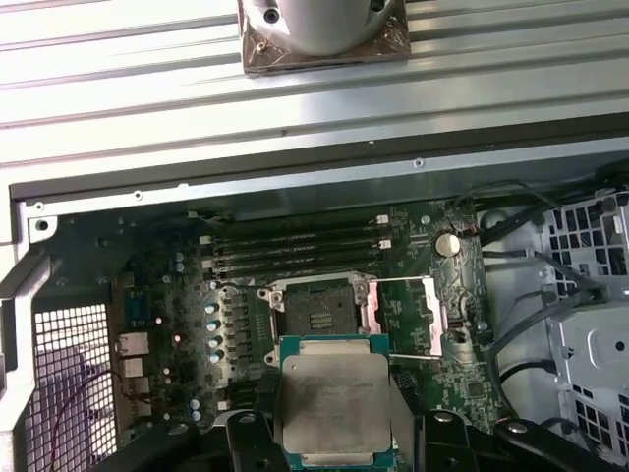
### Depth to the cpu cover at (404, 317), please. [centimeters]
33 centimeters

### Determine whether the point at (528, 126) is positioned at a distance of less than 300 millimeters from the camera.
Yep

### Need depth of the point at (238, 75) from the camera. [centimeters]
37 centimeters

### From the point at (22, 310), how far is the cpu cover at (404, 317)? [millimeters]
265 millimeters

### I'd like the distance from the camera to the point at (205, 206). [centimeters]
28 centimeters

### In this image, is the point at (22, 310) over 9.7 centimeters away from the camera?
Yep

